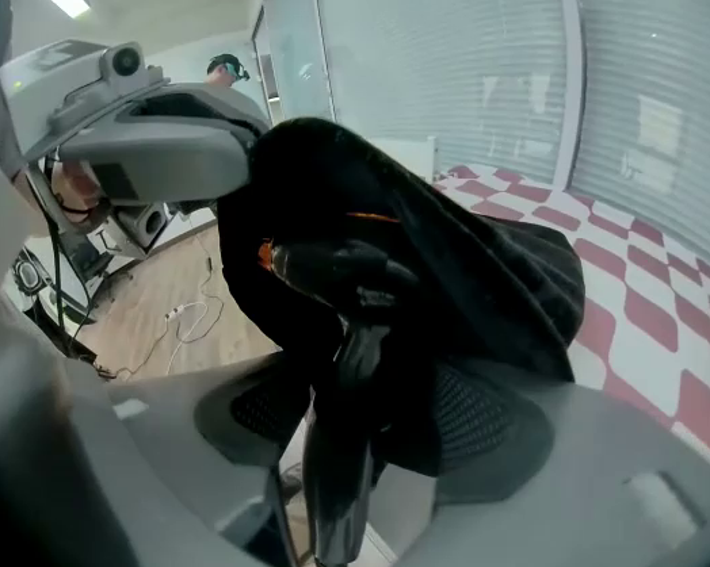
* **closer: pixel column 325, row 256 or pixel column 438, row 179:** pixel column 325, row 256
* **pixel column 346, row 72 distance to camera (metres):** 0.642
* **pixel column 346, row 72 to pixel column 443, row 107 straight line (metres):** 0.576
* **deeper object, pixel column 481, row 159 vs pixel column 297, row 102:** pixel column 297, row 102
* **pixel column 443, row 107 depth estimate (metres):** 0.439
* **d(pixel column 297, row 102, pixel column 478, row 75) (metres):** 1.440
